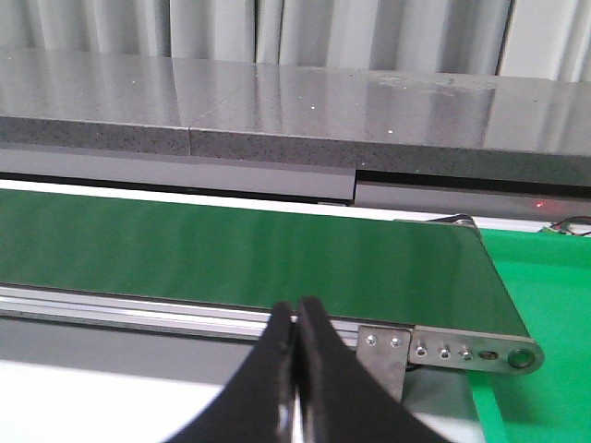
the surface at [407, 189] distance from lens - 60.9 centimeters
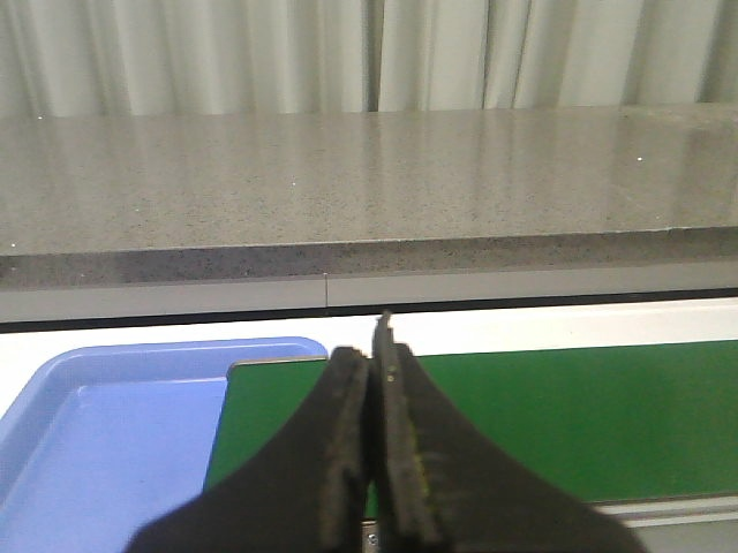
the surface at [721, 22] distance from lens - 120.6 centimeters
